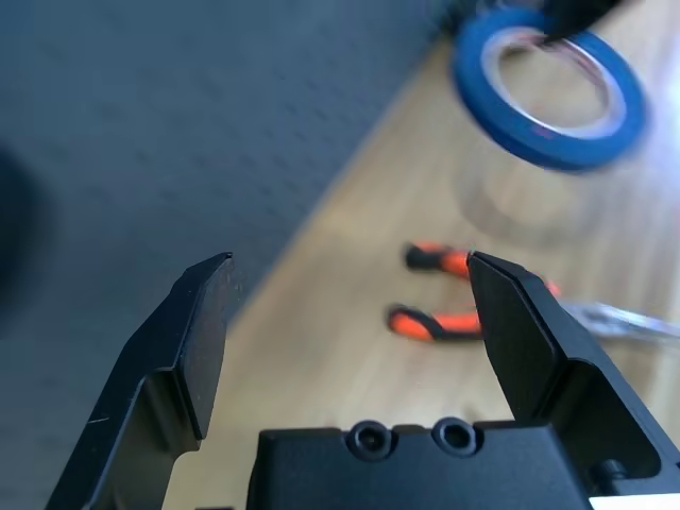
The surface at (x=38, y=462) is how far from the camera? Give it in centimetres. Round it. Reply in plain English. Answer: I'd estimate 19 cm.
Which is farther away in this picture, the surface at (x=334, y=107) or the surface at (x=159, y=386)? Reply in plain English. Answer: The surface at (x=334, y=107), by depth.
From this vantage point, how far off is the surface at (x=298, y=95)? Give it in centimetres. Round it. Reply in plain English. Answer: Depth: 28 cm.
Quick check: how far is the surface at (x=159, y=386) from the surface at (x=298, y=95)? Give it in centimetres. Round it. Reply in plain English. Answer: Somewhere around 23 cm.
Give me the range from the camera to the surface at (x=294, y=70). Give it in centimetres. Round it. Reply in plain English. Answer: The depth is 27 cm.
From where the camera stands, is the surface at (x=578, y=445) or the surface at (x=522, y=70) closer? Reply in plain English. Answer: The surface at (x=578, y=445) is nearer.
